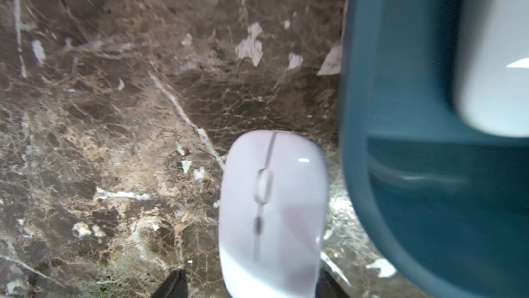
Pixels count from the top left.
**Question:** Current distance from fingertips to the white plastic mouse at (x=274, y=180)? Report lengths in inches. Digits only.
**Answer:** 1.7

